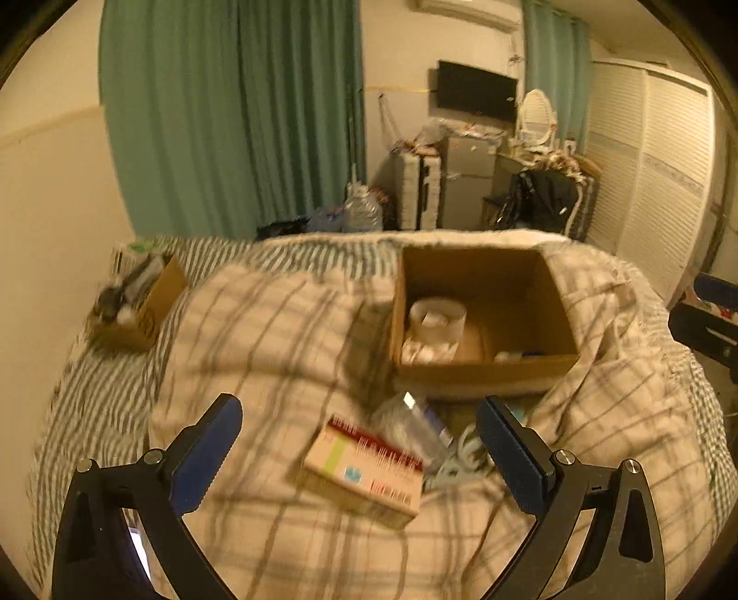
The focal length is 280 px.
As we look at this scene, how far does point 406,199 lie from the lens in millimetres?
1881

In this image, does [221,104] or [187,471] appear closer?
[187,471]

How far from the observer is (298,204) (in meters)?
2.283

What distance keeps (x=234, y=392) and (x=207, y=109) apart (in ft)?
5.368

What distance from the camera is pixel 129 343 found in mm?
408

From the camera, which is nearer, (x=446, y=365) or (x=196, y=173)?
(x=446, y=365)

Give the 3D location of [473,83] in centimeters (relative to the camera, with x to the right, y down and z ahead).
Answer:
(91.3, -185.8, 155.9)

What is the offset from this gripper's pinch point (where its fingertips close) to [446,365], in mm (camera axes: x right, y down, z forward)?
(86, 14, 138)

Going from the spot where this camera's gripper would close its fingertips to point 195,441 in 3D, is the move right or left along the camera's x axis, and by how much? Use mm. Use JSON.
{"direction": "left", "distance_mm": 49}

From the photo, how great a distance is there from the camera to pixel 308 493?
200 mm

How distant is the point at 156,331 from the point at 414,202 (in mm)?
1844

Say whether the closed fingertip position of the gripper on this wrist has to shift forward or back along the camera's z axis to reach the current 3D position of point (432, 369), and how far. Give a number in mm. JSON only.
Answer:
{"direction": "forward", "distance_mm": 144}

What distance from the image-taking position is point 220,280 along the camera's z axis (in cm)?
41.2

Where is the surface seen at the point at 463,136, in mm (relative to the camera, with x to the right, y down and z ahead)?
(741, -1270, 1622)

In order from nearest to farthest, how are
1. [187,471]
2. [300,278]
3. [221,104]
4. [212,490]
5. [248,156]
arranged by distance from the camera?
1. [187,471]
2. [212,490]
3. [300,278]
4. [221,104]
5. [248,156]

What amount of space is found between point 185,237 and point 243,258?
78.7cm

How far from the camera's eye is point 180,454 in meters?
0.062

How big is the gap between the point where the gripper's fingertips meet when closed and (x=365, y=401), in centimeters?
20.4

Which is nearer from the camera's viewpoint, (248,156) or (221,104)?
(221,104)

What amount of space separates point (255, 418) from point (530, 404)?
0.330 metres

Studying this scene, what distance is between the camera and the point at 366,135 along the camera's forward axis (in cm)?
193.6

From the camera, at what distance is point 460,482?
24.4cm

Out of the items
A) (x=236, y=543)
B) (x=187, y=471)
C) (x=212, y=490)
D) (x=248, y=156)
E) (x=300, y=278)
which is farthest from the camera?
(x=248, y=156)

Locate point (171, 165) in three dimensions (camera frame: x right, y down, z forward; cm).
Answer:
(-80.1, -64.3, 89.4)

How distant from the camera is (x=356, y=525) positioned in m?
0.186

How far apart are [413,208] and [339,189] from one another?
0.703 metres

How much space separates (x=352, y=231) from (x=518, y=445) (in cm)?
180.4
